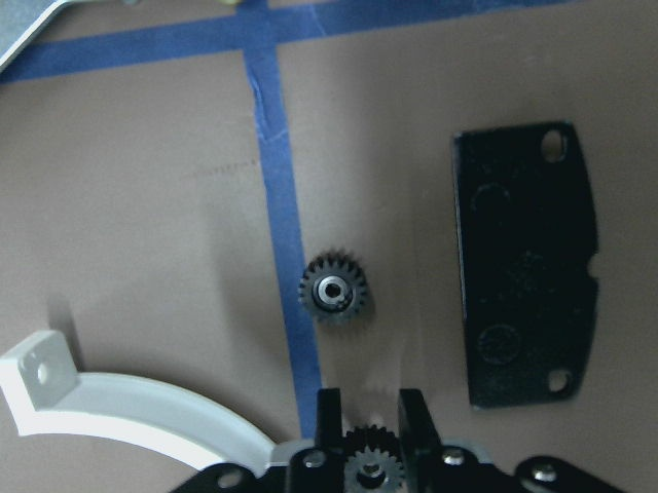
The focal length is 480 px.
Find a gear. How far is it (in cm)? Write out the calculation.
Location: (332, 285)
Endpoints: (309, 264), (357, 312)
Size in pixels = sqrt((357 - 309)**2 + (312 - 264)**2) = 68 px
Real size ~ 2.2 cm
Depth = focal length * real size / size in pixels = 480 * 2.2 / 68 = 15.5 cm
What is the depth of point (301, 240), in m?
0.157
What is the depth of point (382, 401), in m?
0.168
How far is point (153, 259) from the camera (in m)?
0.160
